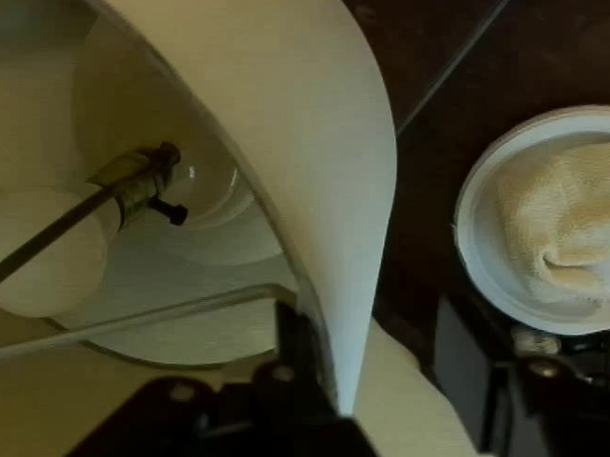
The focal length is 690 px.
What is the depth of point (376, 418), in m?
0.670
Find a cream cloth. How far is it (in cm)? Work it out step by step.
Pixel: (579, 204)
Opposite edges: (569, 148), (597, 300)
Span in the image = sqrt((597 - 569)^2 + (300 - 148)^2) = 155 px
Real span: about 17.4 cm
Depth = focal length * real span / span in the image = 690 * 17.4 / 155 = 77.5 cm
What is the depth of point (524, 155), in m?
0.726
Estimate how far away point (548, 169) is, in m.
0.711
